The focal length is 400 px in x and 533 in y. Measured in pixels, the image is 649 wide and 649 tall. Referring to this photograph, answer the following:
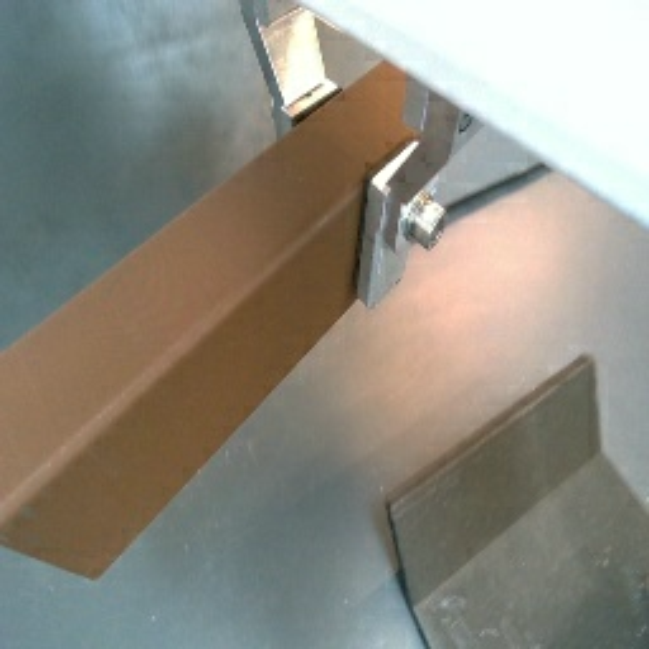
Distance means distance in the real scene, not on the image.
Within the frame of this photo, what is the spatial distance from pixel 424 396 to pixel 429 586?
0.077m

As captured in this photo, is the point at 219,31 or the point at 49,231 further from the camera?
the point at 219,31

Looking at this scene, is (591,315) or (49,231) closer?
(49,231)

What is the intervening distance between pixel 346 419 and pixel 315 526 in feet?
0.151

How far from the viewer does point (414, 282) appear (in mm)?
263

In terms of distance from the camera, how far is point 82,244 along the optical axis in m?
0.210

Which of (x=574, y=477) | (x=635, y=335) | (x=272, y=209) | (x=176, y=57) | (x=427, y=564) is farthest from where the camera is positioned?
(x=635, y=335)

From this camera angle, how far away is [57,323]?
0.106 m

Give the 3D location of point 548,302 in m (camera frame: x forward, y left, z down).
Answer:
(0.257, -0.151, -0.012)

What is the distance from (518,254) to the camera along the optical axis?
276 millimetres

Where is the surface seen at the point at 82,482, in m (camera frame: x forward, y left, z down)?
(0.099, 0.059, 0.030)

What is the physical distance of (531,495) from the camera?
0.189 meters

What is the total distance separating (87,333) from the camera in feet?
0.344

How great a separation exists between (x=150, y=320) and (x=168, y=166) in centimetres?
13.9

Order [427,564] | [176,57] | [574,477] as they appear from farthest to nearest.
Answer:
[176,57], [574,477], [427,564]

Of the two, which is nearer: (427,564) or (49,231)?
(427,564)

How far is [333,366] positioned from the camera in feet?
0.767

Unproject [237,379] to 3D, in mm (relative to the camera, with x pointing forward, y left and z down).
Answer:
(125, 25, 12)

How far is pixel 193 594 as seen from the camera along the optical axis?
0.178 meters

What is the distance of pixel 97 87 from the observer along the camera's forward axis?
20.8 cm

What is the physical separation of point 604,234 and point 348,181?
0.254 meters

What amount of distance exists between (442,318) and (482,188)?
3.90 inches

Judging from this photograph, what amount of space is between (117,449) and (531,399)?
0.565ft
